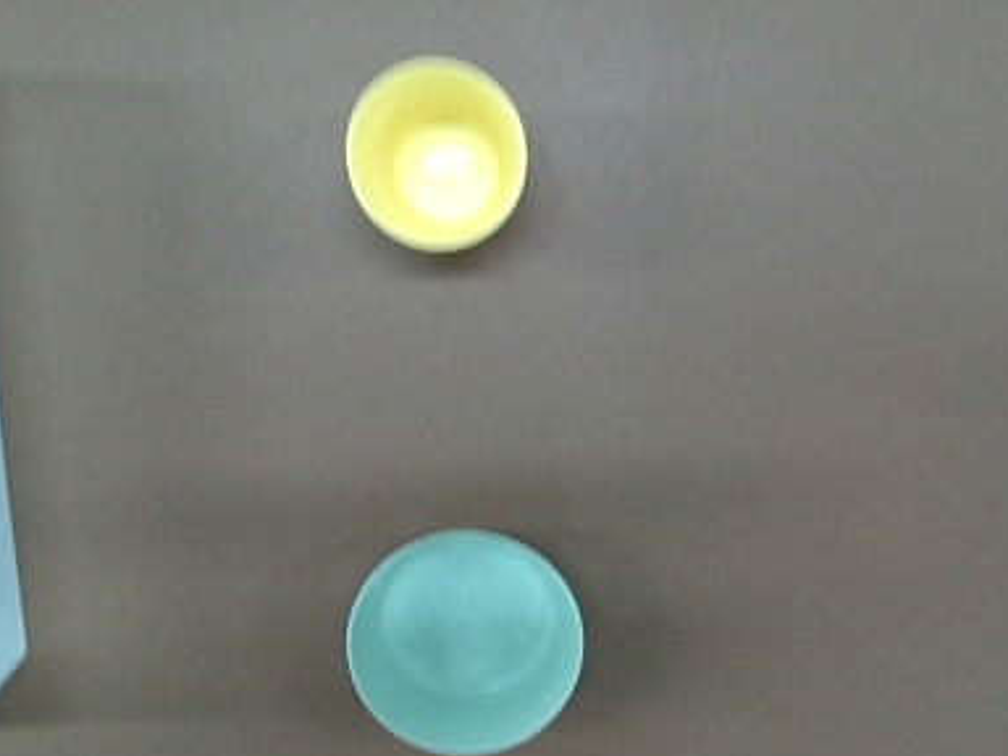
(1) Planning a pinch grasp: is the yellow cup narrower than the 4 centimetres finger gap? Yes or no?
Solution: no
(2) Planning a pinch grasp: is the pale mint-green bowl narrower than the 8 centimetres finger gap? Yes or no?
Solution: no
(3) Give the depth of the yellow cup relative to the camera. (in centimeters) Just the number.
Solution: 50.5
